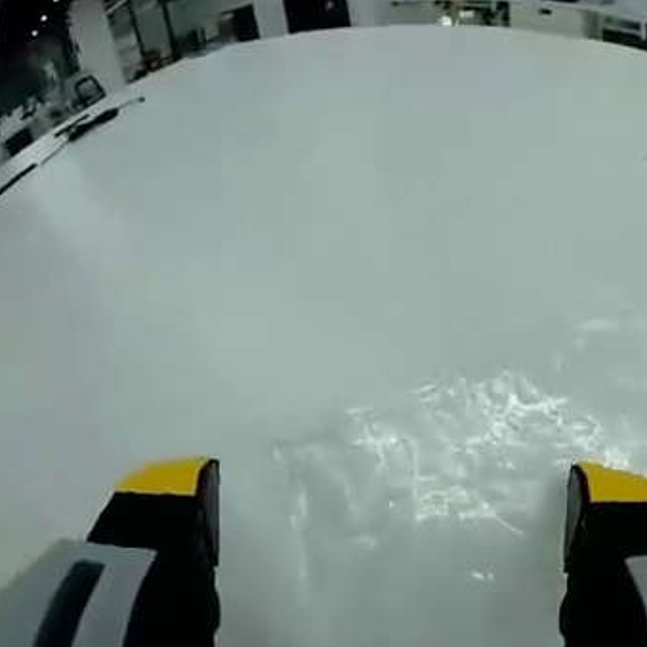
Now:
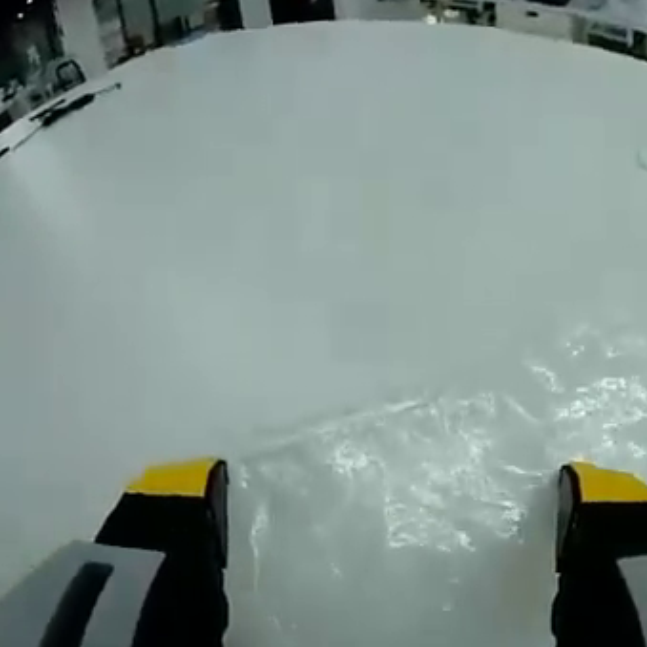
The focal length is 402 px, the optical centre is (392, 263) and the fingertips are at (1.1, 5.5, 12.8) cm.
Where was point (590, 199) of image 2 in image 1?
[604, 193]
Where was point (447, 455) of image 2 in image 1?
[460, 450]
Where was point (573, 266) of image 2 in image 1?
[586, 260]
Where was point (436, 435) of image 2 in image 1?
[450, 431]
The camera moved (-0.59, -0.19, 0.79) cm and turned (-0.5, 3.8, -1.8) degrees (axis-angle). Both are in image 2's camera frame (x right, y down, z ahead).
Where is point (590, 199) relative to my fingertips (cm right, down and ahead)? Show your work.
In image 1: (604, 193)
Lens distortion: too large to triangulate
Depth ≈ 25.6 cm
Right of the camera ≈ 14.0 cm
Down from the camera ≈ -4.5 cm
Offset = (right, down, depth) − fingertips = (14.0, -4.5, 25.6) − (1.1, 5.5, 12.8) = (12.9, -10.0, 12.8) cm
Between the fingers? no
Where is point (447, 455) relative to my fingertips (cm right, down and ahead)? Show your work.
In image 1: (460, 450)
Lens distortion: large, but it mostly cancels out here
With the camera's turn undone = (460, 450) rotated by (0.5, -3.8, 1.8) degrees = (427, 446)
Shift in x = 427 − 447 = -20 px
Pixels from centre = 427 − 392 = 35 px
Depth = (focal length × move right − pixels from centre × move ahead) ÷ shift = (402 × (-0.59) − 35 × 0.79) ÷ (-20) = (-237.18 − 27.65) ÷ (-20) = -264.83 ÷ (-20) = 13.2 cm
Right of the camera ≈ 2.0 cm
Down from the camera ≈ 6.9 cm
Offset = (right, down, depth) − fingertips = (2.0, 6.9, 13.2) − (1.1, 5.5, 12.8) = (0.9, 1.4, 0.4) cm
Between the fingers? maybe
